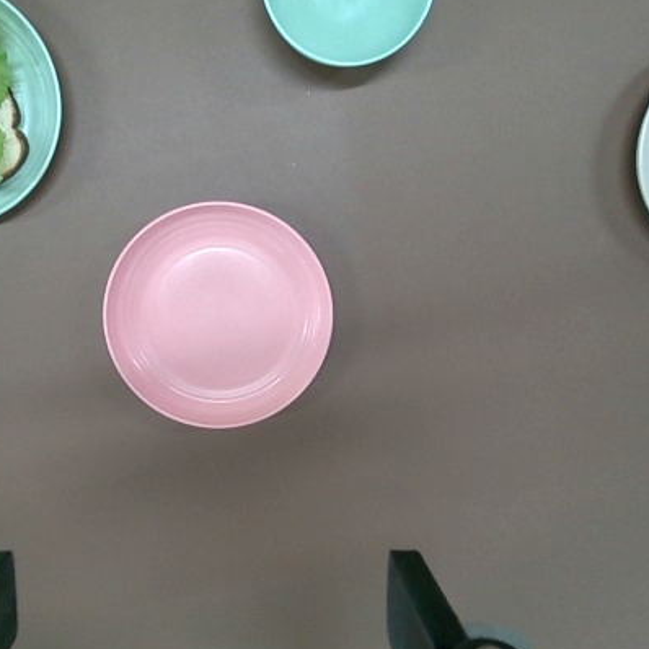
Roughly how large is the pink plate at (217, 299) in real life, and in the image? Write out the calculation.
Physical size ≈ 19.5 cm
Edges: (105, 315), (331, 315)
Size in pixels = 331 - 105 = 226 px
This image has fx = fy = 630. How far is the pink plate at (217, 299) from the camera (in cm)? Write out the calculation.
Distance from the camera = focal length · physical size / size in pixels = 630 · 19.5 / 226 = 54.4 cm
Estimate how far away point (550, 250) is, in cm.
56.3
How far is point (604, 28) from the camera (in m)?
0.533
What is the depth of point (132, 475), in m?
0.591
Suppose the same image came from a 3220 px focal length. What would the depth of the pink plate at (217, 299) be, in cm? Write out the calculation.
Distance from the camera = focal length · physical size / size in pixels = 3220 · 19.5 / 226 = 277.8 cm
